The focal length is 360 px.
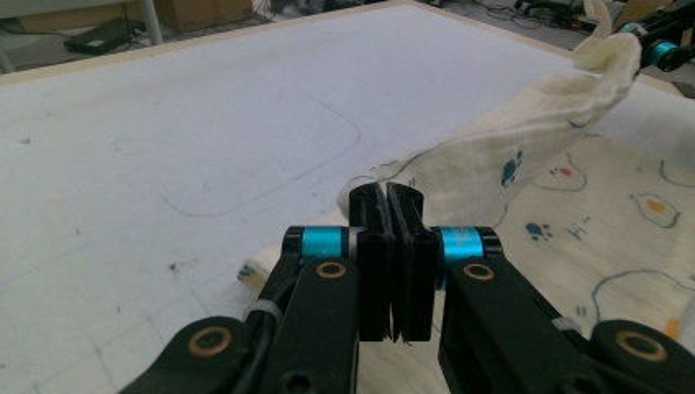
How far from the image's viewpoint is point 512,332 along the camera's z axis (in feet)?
0.181

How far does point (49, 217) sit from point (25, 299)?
51 millimetres

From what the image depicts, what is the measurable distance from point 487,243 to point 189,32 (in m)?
2.422

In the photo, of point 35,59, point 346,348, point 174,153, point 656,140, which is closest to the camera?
point 346,348

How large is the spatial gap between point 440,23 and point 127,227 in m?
0.471

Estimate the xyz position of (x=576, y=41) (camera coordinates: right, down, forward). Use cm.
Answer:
(167.0, -113.4, 257.9)

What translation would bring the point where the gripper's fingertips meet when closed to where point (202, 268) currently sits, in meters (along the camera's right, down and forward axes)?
(-0.079, 0.027, 0.057)

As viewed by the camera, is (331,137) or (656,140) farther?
(656,140)

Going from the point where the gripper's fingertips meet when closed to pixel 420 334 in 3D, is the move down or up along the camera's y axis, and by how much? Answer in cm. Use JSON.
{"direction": "down", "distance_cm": 2.3}

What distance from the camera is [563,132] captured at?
0.189 m

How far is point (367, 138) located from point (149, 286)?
0.170 metres

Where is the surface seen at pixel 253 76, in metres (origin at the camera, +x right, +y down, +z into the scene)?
(-0.086, -0.110, 0.324)

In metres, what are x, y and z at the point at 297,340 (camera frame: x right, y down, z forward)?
(-0.008, 0.021, 0.053)

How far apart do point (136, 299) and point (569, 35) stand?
333.5 centimetres

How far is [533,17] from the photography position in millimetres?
2976

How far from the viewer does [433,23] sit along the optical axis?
1.613 feet

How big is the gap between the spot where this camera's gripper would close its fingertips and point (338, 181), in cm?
11.5

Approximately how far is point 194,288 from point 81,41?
221.0 centimetres

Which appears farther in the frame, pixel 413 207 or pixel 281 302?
pixel 413 207

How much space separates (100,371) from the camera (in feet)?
0.437

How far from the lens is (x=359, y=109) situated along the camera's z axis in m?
0.297

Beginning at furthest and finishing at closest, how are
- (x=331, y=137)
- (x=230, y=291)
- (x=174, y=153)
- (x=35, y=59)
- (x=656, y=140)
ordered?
1. (x=35, y=59)
2. (x=656, y=140)
3. (x=331, y=137)
4. (x=174, y=153)
5. (x=230, y=291)

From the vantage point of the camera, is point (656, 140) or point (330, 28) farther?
point (330, 28)

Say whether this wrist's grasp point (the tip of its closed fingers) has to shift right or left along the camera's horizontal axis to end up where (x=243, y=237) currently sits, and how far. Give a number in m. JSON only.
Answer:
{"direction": "left", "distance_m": 0.064}

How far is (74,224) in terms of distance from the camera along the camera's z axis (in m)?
0.184

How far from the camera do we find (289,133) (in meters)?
0.261

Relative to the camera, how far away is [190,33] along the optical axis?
6.744ft
